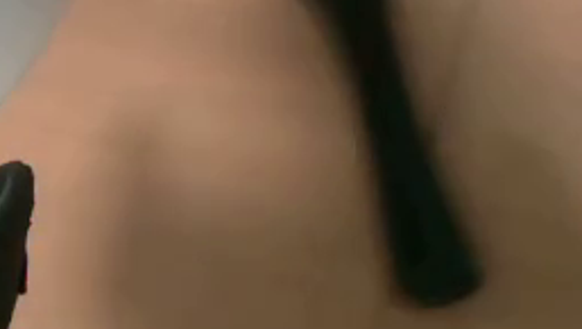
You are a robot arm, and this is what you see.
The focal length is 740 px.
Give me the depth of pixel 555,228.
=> 22.2cm.
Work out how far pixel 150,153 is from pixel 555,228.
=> Best guess: 12.6cm.
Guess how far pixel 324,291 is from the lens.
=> Around 21.4cm.
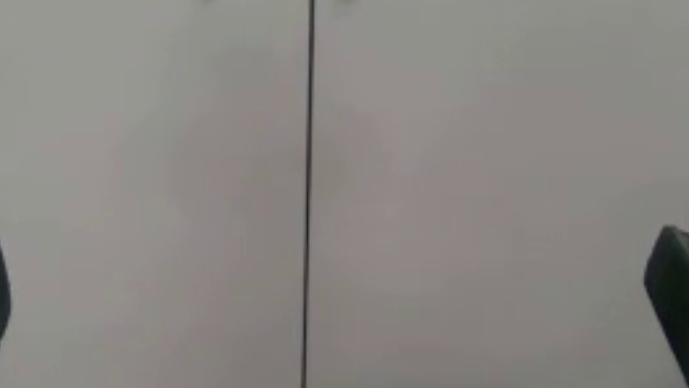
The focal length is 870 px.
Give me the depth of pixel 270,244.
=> 65.9cm.
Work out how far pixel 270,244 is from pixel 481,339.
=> Best guess: 20.2cm.
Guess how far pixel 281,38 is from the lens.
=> Around 55.5cm.
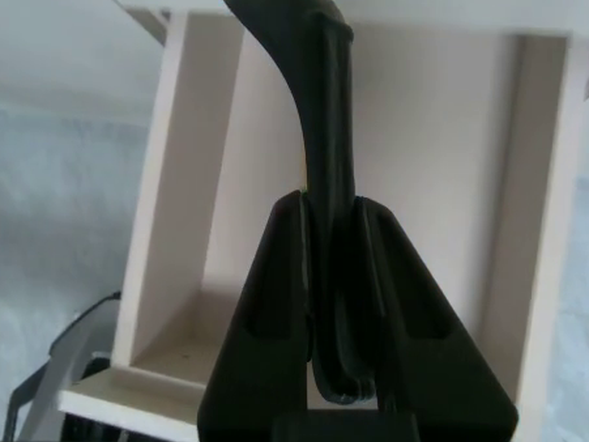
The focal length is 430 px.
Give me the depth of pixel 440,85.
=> 50.9cm.
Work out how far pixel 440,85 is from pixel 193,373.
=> Best guess: 42.2cm.
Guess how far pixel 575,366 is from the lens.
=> Around 81.3cm.
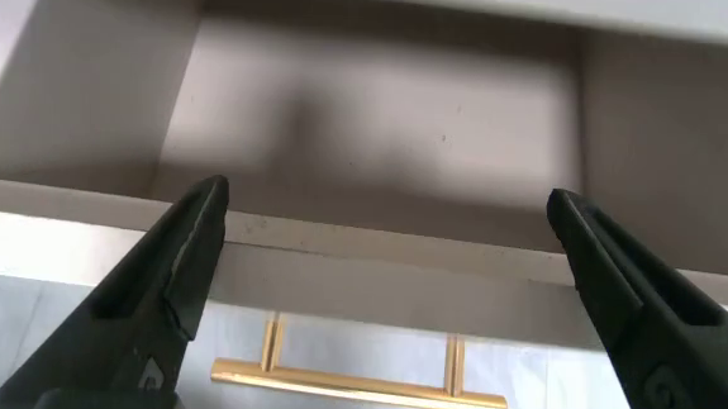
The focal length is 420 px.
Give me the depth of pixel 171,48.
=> 30.1cm.
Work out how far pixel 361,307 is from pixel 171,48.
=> Best guess: 26.4cm.
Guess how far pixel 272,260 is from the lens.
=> Around 13.2cm.
